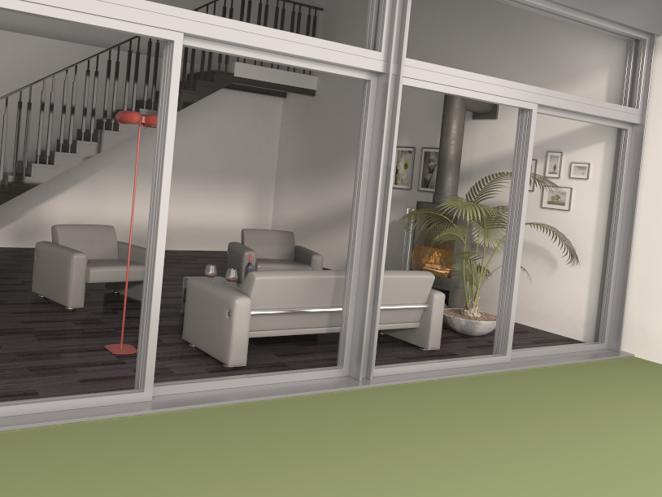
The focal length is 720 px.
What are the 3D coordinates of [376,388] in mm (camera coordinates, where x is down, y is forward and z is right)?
(982, 5171, 322)

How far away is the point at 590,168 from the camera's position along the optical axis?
7457mm

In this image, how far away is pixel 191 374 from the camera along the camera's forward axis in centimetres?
504

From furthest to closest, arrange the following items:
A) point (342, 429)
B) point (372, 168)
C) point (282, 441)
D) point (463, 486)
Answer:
point (372, 168) → point (342, 429) → point (282, 441) → point (463, 486)

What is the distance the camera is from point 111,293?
299 inches

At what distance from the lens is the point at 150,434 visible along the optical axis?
154 inches

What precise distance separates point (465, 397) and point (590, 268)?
2.97 meters

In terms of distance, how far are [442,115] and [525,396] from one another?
155 inches

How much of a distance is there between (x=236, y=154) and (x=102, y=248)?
495cm

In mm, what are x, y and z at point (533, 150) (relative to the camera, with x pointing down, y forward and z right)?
(-1090, 8040, 2260)

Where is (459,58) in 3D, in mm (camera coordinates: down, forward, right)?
(-2388, 8953, 1618)

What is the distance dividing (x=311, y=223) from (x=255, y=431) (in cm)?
758

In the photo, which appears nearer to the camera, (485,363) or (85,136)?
(485,363)

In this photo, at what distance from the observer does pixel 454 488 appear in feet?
11.9

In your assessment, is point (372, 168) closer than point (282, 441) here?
No

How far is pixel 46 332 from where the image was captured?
576 cm

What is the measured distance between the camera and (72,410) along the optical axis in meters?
4.08

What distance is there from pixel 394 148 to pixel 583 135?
10.8 ft

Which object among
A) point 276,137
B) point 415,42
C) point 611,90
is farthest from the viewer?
point 276,137

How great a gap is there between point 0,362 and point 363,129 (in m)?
2.96

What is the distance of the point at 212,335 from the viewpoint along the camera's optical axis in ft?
17.7

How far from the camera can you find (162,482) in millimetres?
3359

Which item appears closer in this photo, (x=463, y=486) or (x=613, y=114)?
(x=463, y=486)
